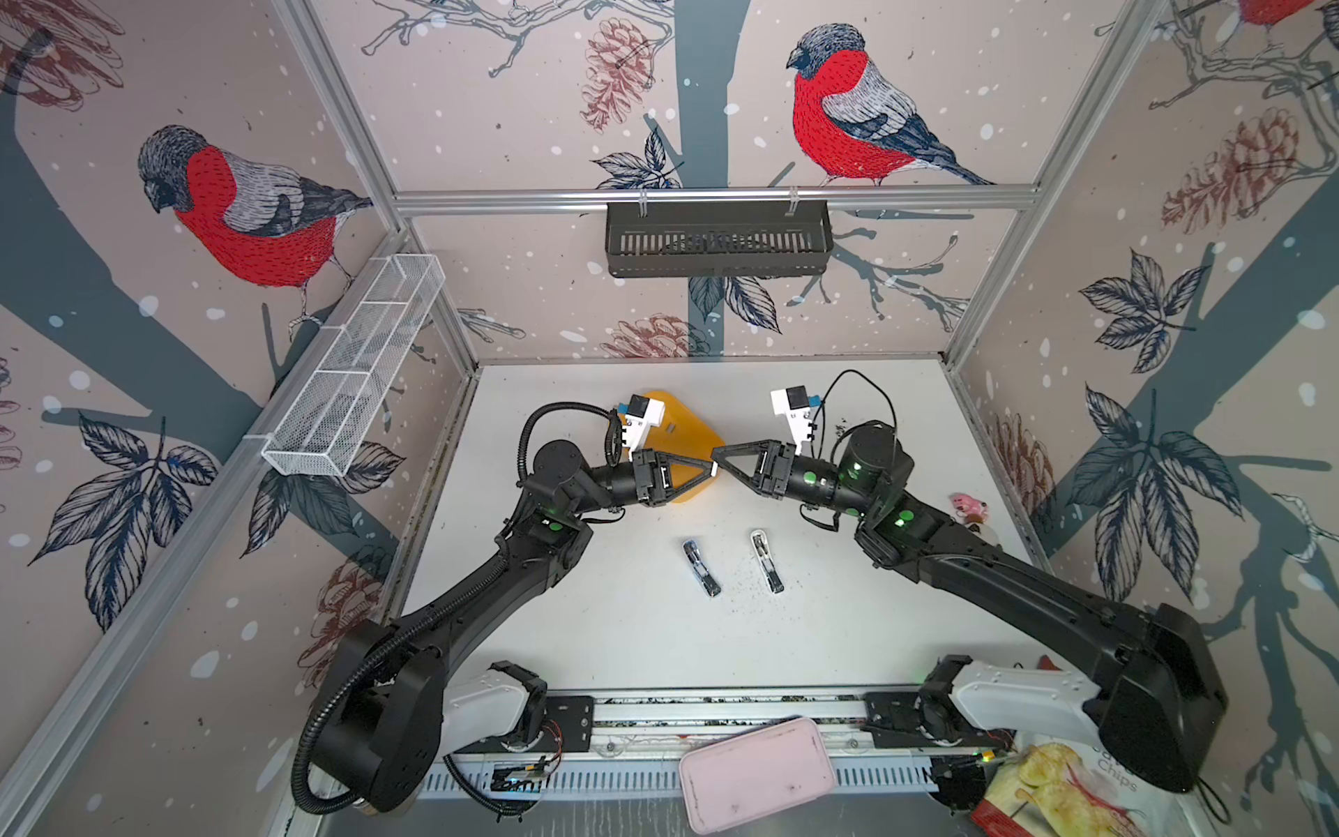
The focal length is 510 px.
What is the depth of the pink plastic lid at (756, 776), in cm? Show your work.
True size ≈ 20.0 cm
Endpoints: (685, 799), (826, 752)
Size in the image = sqrt((826 - 685)^2 + (799 - 752)^2) = 149 px
Distance from the camera = focal length * true size / size in the image = 510 * 20.0 / 149 = 68.5 cm
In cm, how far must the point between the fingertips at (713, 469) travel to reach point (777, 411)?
11.3
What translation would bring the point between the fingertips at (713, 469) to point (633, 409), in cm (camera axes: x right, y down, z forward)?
-10.6, -7.9, 1.2
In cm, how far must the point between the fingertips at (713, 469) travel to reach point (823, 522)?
15.4
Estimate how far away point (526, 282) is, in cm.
110.8
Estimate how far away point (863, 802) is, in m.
0.691
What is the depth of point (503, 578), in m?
0.531
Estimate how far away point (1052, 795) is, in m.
0.660
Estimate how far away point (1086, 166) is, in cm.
86.4
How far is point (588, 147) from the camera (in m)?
0.901
